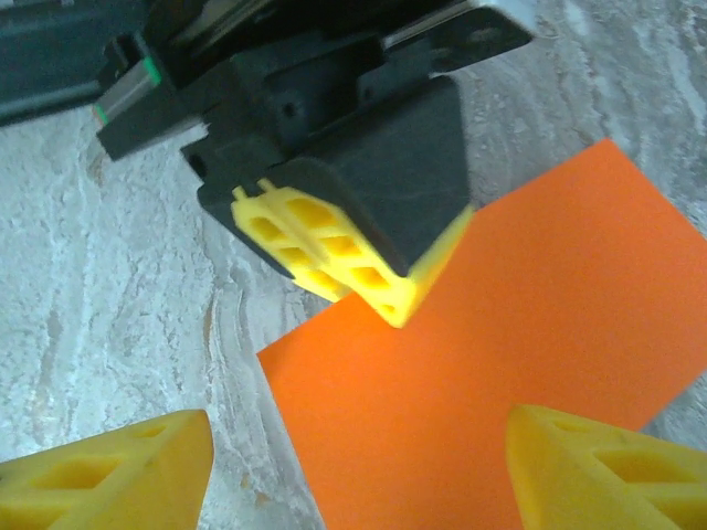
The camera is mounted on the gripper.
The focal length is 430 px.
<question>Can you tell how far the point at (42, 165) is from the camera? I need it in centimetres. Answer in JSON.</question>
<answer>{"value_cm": 19.1}</answer>
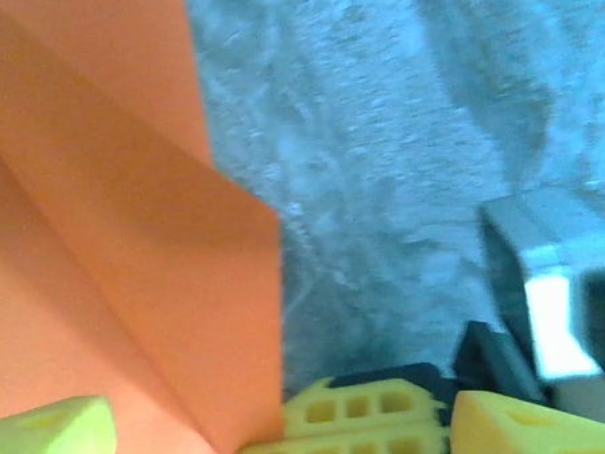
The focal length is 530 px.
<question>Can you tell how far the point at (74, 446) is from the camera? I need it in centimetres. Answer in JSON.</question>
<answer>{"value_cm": 7.5}</answer>
